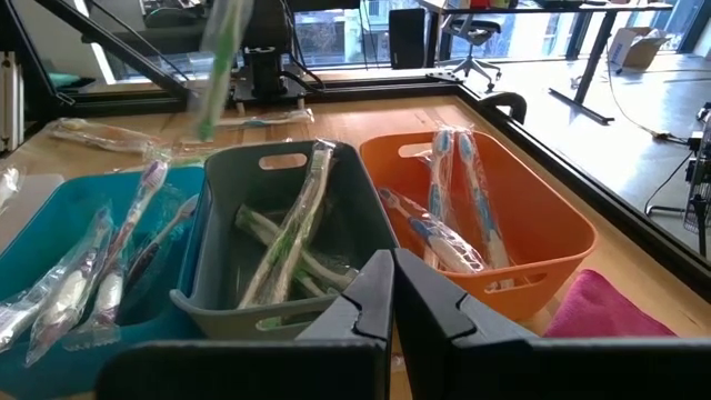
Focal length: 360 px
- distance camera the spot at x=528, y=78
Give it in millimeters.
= 3558
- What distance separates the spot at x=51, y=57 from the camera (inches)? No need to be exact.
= 116
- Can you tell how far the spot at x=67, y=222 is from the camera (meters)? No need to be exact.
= 0.32
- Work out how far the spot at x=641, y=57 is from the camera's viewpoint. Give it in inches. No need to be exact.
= 137
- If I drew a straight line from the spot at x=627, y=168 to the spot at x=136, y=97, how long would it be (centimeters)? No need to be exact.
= 259
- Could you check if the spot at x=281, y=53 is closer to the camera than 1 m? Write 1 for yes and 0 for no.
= 1
